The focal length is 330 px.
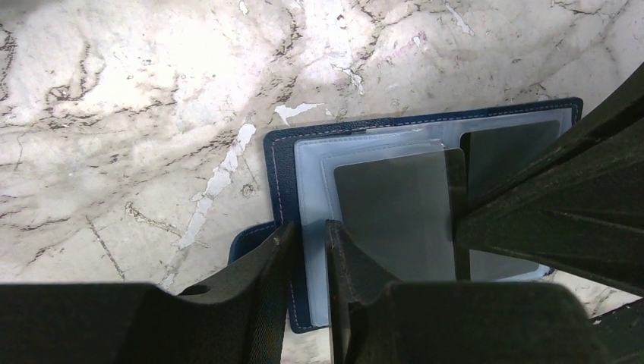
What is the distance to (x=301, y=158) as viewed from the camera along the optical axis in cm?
14.4

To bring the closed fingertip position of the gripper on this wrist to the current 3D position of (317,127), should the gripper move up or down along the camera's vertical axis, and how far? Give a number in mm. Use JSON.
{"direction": "up", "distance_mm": 45}

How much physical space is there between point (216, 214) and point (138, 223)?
3.2 centimetres

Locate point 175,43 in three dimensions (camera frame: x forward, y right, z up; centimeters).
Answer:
(12.8, -5.9, 5.6)

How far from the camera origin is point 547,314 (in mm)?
31

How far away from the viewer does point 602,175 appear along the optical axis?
103 millimetres

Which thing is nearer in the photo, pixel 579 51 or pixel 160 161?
pixel 160 161

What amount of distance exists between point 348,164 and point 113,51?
103 mm

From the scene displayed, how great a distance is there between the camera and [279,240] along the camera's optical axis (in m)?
0.11

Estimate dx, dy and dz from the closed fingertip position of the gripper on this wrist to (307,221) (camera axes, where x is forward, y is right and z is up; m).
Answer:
(0.000, -0.001, 0.003)

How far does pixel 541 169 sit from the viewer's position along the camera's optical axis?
0.400 ft

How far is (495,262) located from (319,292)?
0.322 feet

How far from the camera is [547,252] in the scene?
0.416ft

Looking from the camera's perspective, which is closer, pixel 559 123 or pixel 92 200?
pixel 92 200

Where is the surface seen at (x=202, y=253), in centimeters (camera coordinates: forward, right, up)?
(15.0, -5.6, -3.1)

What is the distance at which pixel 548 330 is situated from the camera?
3.0 cm

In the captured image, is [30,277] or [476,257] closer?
[30,277]

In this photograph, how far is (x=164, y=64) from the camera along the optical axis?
0.422 ft

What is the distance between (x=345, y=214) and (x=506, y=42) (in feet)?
0.37

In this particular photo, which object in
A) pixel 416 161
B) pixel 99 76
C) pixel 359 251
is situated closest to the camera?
pixel 359 251

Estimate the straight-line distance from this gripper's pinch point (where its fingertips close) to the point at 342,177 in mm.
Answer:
27

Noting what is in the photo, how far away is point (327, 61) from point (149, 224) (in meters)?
0.10

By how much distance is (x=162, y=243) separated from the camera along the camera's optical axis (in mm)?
145

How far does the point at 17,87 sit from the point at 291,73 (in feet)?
0.33

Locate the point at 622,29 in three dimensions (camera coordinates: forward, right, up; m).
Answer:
(0.170, 0.155, 0.082)

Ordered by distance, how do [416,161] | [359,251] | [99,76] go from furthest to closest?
[416,161], [99,76], [359,251]

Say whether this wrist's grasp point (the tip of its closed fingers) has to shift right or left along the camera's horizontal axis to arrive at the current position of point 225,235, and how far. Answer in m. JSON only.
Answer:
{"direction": "left", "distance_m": 0.038}
